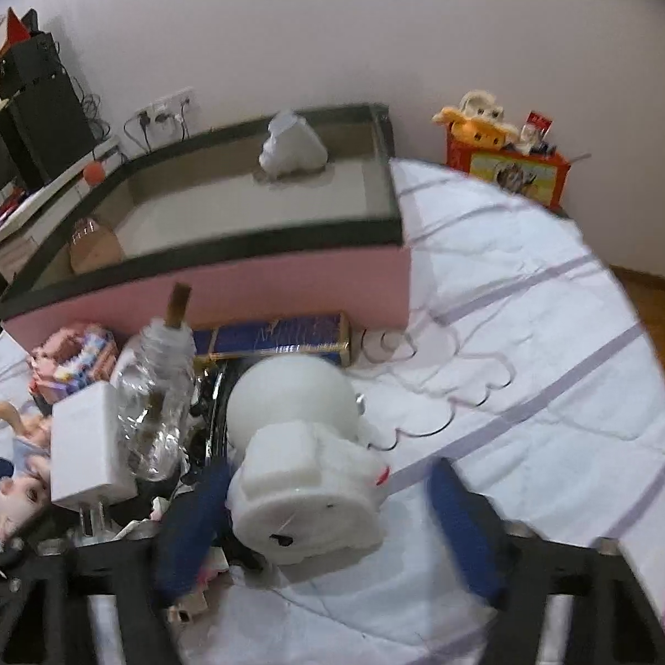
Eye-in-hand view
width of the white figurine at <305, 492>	3.9cm
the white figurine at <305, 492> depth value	7.8cm
